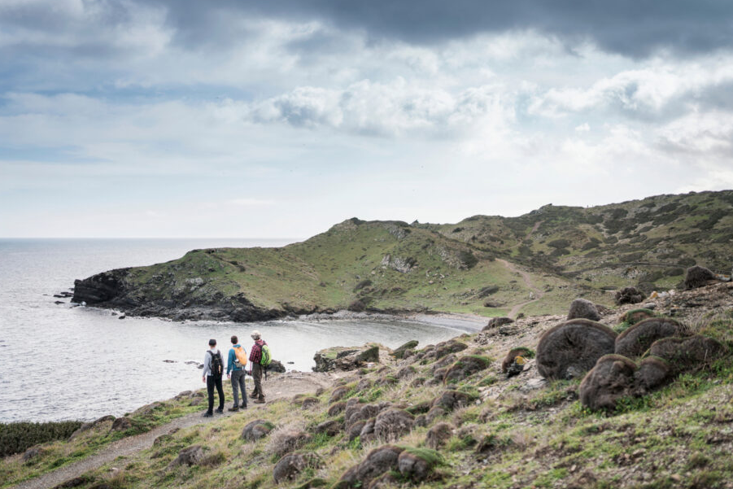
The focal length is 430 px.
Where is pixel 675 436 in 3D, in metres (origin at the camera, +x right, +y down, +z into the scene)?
(5.18, 3.24, 7.24)

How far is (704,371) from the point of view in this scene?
32.1 ft

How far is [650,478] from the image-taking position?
21.0 feet

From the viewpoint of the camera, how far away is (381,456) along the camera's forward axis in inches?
366

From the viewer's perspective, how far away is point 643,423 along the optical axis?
8074mm

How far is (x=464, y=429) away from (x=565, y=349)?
13.1 feet

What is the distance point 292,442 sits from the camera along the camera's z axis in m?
14.5

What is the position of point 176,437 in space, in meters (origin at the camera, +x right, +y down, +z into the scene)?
(-9.05, 9.23, 19.82)

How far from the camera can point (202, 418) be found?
24.2 metres

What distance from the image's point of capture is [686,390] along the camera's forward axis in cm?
912

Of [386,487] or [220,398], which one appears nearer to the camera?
[386,487]

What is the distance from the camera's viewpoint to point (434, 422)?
39.8 feet

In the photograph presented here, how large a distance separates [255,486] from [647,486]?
968 cm

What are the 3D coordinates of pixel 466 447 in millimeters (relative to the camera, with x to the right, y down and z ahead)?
(2271, 4658, 9681)

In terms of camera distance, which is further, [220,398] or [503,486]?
[220,398]

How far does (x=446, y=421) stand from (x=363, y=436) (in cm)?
275

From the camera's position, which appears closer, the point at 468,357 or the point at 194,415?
the point at 468,357

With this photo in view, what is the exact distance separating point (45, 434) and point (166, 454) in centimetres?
1744

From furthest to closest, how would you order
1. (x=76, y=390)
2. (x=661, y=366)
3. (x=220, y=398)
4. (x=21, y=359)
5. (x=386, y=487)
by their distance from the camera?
1. (x=21, y=359)
2. (x=76, y=390)
3. (x=220, y=398)
4. (x=661, y=366)
5. (x=386, y=487)

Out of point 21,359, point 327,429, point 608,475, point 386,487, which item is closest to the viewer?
point 608,475

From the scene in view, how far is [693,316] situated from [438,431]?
958 cm

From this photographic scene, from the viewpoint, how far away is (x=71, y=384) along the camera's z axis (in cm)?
5056

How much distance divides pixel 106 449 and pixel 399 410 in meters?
16.9
